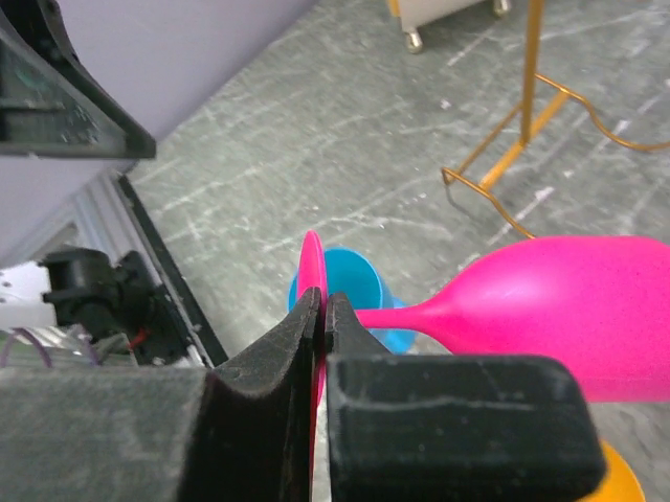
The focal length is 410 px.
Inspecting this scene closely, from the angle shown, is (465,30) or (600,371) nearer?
(600,371)

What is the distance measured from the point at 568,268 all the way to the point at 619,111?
0.411 metres

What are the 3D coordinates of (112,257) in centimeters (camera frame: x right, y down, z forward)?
(-36.6, 1.5, 64.9)

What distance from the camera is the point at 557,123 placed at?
49.1cm

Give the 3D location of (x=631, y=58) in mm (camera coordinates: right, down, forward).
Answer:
(346, -228, 488)

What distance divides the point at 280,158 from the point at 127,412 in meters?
0.599

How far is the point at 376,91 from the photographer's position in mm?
592

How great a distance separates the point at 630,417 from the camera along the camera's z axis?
37.6cm

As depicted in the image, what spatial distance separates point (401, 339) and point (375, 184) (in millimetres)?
205

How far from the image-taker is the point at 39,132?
21.6 centimetres

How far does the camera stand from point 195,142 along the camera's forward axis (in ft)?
2.223

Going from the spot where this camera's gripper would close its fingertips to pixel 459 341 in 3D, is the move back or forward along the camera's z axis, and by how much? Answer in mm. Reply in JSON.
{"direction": "forward", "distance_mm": 28}

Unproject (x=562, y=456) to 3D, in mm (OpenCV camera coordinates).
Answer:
(16, 15, 29)

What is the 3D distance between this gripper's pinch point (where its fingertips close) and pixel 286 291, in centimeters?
39.2

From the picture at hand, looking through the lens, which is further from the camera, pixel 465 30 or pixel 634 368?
pixel 465 30

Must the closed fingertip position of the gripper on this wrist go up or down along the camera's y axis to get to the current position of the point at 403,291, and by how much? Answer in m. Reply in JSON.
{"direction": "down", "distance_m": 0.034}

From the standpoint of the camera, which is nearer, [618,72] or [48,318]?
[48,318]

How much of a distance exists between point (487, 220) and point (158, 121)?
1.903ft

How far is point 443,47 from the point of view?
58.1cm

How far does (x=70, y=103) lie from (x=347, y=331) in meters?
0.207

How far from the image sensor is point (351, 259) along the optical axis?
351mm

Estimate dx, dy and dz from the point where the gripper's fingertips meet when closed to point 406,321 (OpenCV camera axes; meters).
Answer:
(0.031, 0.015, 0.030)

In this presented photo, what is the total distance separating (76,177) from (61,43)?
22.80 inches

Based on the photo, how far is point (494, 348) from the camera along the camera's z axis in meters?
0.172

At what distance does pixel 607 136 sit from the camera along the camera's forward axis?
18.31 inches

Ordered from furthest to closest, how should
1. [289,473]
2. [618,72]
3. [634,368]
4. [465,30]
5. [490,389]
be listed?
[465,30] > [618,72] > [634,368] > [289,473] > [490,389]

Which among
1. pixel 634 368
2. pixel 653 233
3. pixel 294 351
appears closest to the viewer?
pixel 294 351
